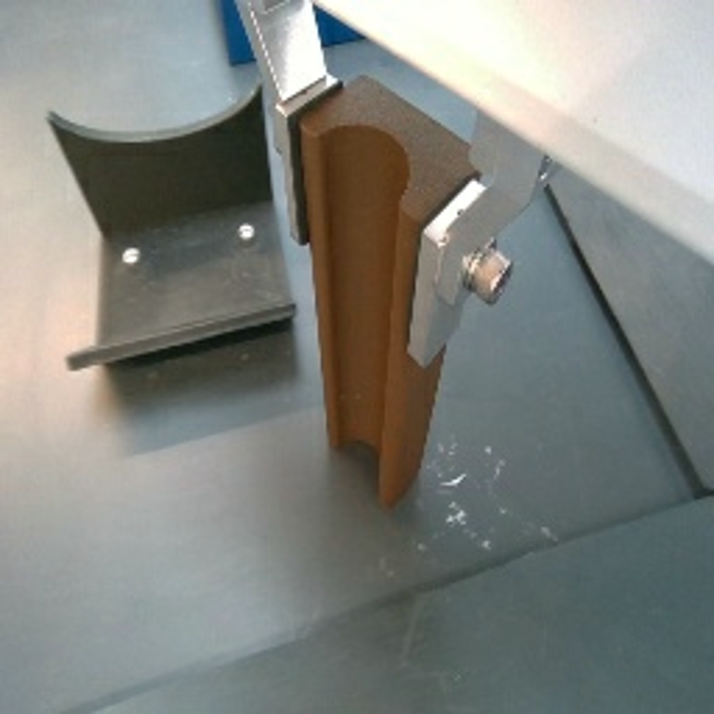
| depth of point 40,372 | 260 mm |
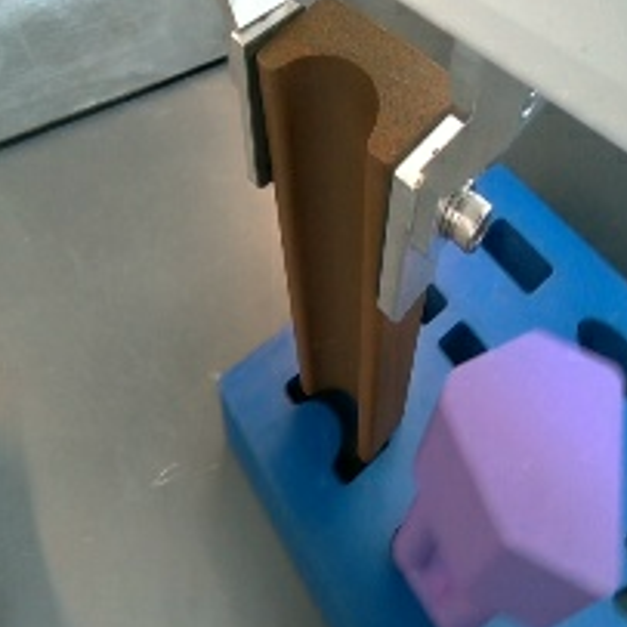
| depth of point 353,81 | 126 mm |
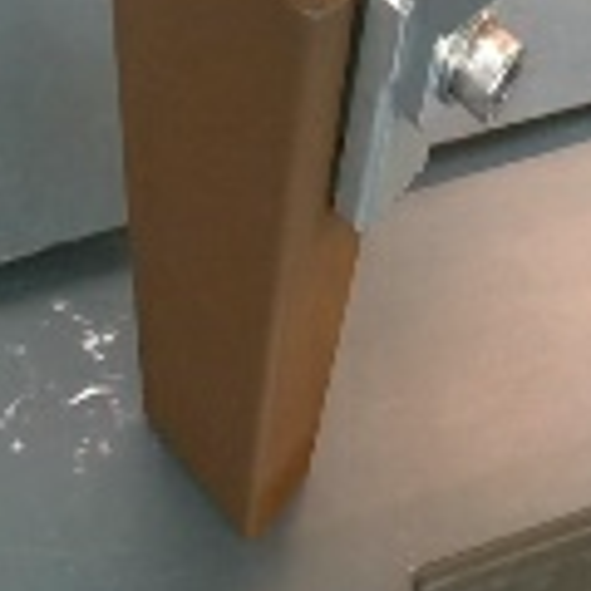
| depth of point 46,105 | 252 mm |
